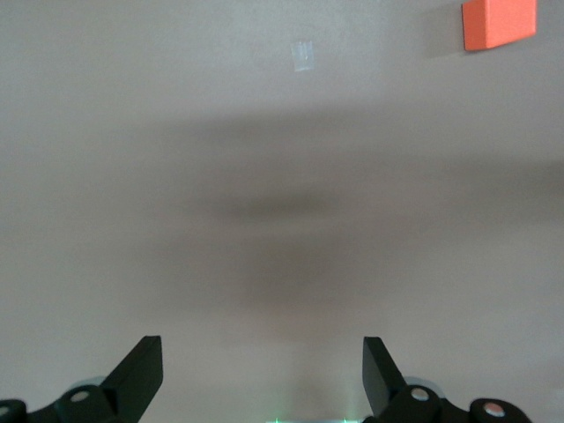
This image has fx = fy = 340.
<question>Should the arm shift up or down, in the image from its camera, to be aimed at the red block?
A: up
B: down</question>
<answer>A</answer>
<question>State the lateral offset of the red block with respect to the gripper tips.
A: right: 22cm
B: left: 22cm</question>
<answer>A</answer>
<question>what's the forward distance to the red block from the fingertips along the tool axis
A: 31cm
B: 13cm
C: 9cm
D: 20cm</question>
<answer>D</answer>
